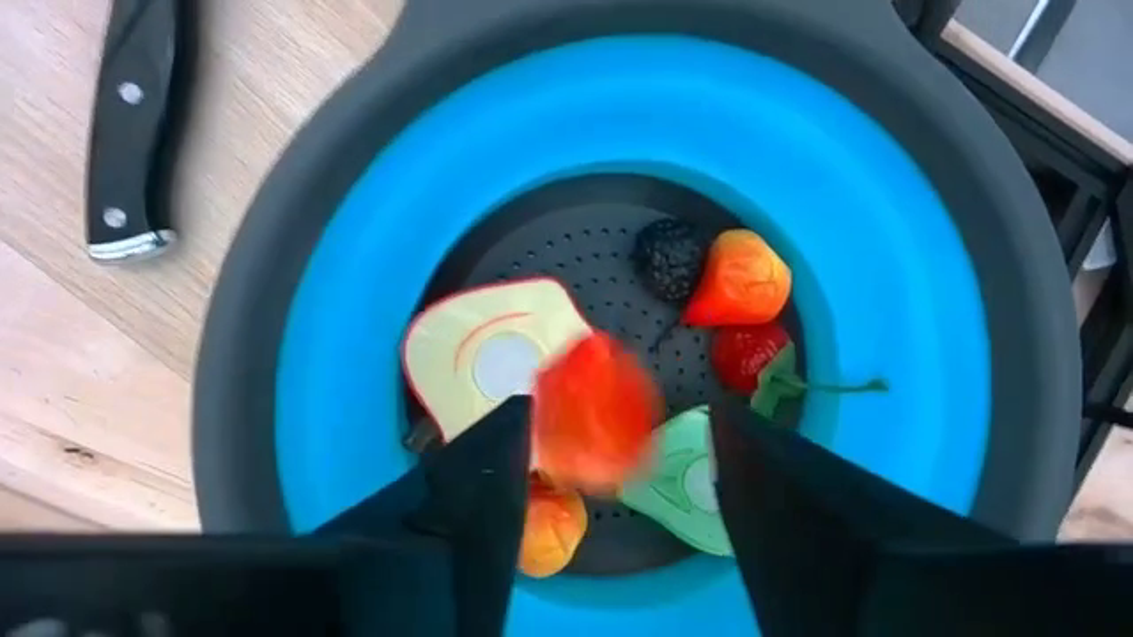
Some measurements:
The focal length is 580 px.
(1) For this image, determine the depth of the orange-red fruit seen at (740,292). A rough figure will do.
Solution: 18 centimeters
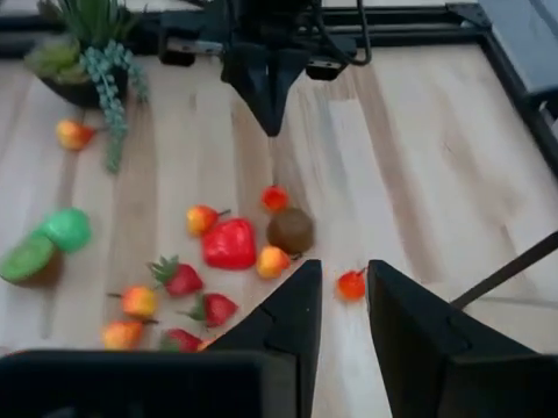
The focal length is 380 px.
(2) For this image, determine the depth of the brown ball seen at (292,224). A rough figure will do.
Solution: 39 centimeters
